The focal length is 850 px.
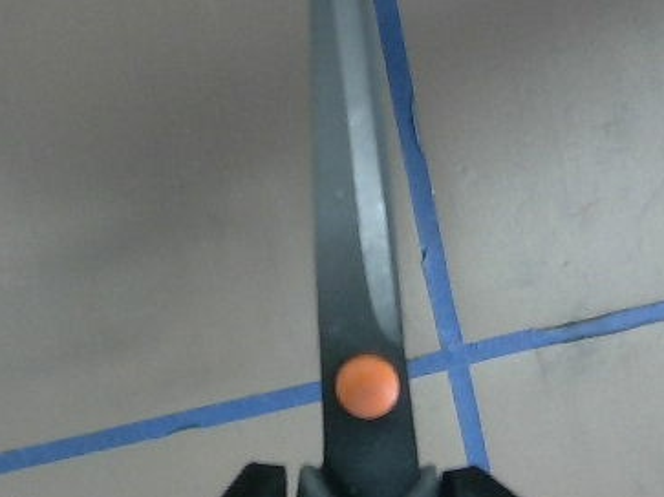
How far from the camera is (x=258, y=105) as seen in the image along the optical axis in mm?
363

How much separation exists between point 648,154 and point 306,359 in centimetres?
17.8

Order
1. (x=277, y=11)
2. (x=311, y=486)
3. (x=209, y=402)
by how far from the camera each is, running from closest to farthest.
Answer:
1. (x=311, y=486)
2. (x=277, y=11)
3. (x=209, y=402)

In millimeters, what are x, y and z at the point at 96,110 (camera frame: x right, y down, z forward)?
(-101, -59, 357)

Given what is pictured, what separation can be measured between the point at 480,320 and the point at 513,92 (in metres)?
0.10

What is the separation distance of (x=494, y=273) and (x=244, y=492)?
0.892 feet

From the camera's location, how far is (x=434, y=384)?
1.281 feet

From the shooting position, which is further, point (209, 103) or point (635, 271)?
point (635, 271)

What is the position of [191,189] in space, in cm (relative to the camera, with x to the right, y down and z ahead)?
(-6.1, -2.6, 36.6)

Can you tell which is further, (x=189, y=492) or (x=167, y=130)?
(x=189, y=492)

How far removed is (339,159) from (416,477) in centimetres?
5.3

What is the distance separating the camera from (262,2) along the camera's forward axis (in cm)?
35.7

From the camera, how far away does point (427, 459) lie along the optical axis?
1.296 ft

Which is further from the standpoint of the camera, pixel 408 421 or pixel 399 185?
pixel 399 185

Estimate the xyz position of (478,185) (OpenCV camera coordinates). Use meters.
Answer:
(0.064, -0.028, 0.377)

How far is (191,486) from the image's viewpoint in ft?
1.27

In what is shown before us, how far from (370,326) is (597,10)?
0.919ft

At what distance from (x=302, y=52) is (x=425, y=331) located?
0.14 m

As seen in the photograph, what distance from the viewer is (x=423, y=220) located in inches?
14.87

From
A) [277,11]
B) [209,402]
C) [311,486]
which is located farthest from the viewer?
[209,402]

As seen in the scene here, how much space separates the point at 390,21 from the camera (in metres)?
0.36

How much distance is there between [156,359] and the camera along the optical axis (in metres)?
0.38

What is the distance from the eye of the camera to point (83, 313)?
14.59 inches
